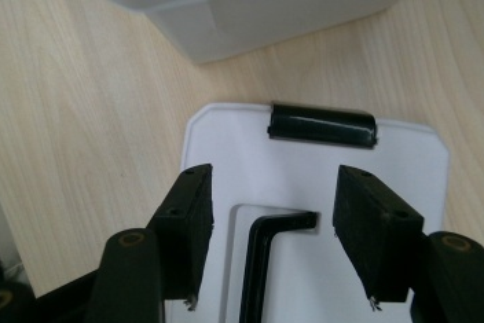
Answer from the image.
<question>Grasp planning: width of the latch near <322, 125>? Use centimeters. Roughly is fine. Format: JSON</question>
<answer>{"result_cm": 2}</answer>
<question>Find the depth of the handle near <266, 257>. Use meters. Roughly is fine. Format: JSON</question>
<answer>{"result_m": 0.19}</answer>
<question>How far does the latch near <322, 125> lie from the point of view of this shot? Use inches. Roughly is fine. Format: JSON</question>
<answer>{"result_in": 7}</answer>
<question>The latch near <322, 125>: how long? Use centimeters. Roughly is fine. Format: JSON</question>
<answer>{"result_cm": 7}</answer>
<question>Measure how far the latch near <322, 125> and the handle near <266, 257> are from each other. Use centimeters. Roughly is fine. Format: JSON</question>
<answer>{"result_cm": 9}</answer>
